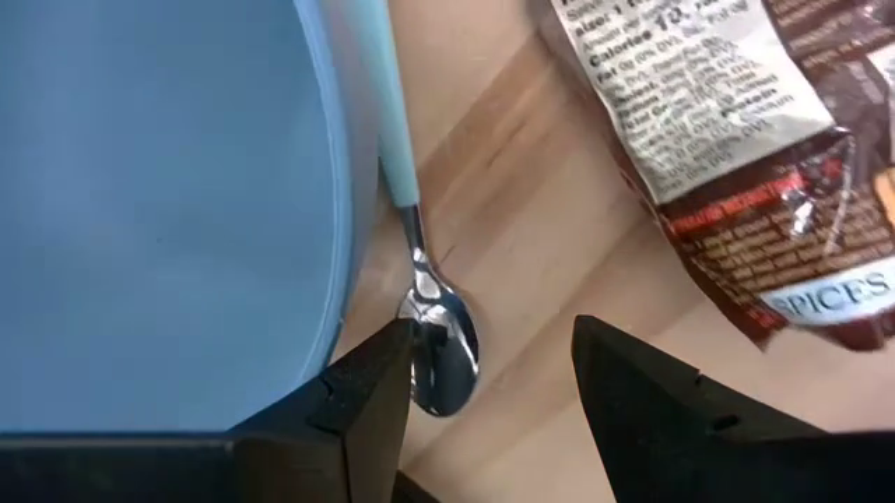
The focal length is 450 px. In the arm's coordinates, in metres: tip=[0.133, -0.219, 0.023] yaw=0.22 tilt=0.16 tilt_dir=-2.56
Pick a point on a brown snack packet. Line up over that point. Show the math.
Brown snack packet: pixel (755, 154)
Spot straight below the gripper: (501, 272)
Error right in the image ≈ 0.055 m
Error up in the image ≈ 0.042 m
Image right, in the arm's axes = (cos(yaw), sin(yaw)) = (cos(0.22), sin(0.22)) = (0.976, 0.218)
Image up, in the arm's axes = (-sin(yaw), cos(yaw)) = (-0.218, 0.976)
Move = error right × image right + error up × image up = 0.055 × (0.976, 0.218) + 0.042 × (-0.218, 0.976) = (0.045, 0.053) m
Goal = tip + move = (0.133, -0.219) + (0.045, 0.053) = (0.178, -0.166) m
Length of the move = √(0.045² + 0.053²) = 0.070 m
Lined up to begin with (within 0.02 m)? 0.070 ≥ 0.02, so no
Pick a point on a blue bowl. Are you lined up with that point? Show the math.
Blue bowl: pixel (154, 210)
Spot straight below the gripper: (501, 272)
Error right in the image ≈ -0.107 m
Error up in the image ≈ 0.019 m
Image right, in the arm's axes = (cos(yaw), sin(yaw)) = (cos(0.22), sin(0.22)) = (0.976, 0.218)
Image up, in the arm's axes = (-sin(yaw), cos(yaw)) = (-0.218, 0.976)
Move = error right × image right + error up × image up = -0.107 × (0.976, 0.218) + 0.019 × (-0.218, 0.976) = (-0.109, -0.005) m
Goal = tip + move = (0.133, -0.219) + (-0.109, -0.005) = (0.024, -0.224) m
Length of the move = √((-0.109)² + (-0.005)²) = 0.109 m
Lined up (within 0.02 m)? 0.109 ≥ 0.02, so no
